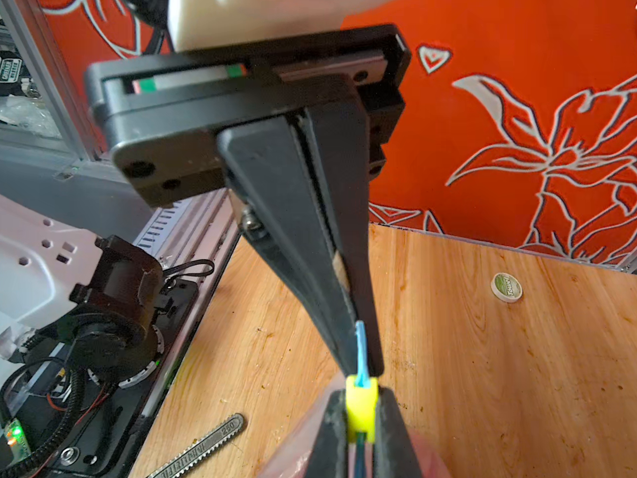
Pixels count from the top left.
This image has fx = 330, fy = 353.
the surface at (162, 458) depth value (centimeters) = 36
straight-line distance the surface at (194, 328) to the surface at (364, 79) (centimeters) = 40
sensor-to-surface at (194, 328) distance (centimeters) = 45
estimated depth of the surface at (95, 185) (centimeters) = 60
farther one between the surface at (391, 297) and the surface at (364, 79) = surface at (391, 297)
